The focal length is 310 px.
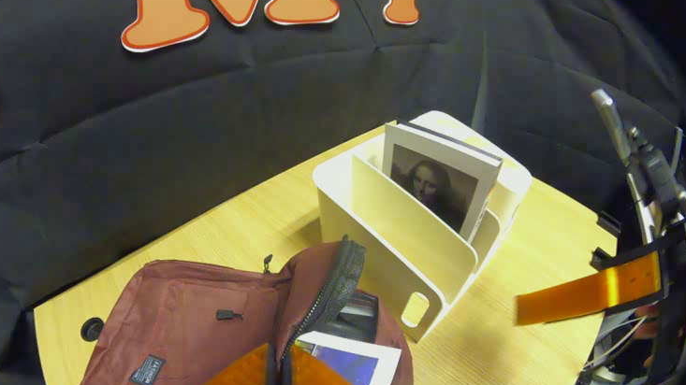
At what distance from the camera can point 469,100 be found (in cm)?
104.9

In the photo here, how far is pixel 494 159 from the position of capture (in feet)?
1.054

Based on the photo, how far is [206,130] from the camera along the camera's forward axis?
1.411 ft

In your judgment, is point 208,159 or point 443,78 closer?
point 208,159

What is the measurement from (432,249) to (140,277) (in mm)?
412

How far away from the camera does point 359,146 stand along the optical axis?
0.447 m

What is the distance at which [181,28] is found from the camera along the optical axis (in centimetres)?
29.5

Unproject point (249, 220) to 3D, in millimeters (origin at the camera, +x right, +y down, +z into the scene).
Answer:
(-169, 56, 521)

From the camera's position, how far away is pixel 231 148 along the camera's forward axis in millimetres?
490

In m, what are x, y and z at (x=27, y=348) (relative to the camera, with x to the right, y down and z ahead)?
(-0.523, 0.290, 0.218)

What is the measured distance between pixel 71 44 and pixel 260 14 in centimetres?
26.7

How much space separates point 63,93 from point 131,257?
1.134ft

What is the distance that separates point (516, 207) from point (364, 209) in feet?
0.860

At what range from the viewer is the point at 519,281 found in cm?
45.3

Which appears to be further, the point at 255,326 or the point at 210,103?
the point at 210,103

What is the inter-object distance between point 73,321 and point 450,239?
595 millimetres

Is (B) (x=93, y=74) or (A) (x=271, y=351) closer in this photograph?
(A) (x=271, y=351)

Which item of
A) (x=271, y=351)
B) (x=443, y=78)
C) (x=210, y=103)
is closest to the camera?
(x=271, y=351)

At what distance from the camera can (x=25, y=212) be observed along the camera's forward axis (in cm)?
24.2

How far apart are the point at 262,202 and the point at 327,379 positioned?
1.613 ft

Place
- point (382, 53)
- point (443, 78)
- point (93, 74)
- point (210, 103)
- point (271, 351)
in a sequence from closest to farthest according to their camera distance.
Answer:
point (271, 351)
point (93, 74)
point (210, 103)
point (382, 53)
point (443, 78)

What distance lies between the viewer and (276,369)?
10.5 cm

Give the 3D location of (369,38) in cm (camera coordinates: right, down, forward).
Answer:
(7.2, -35.0, 53.0)
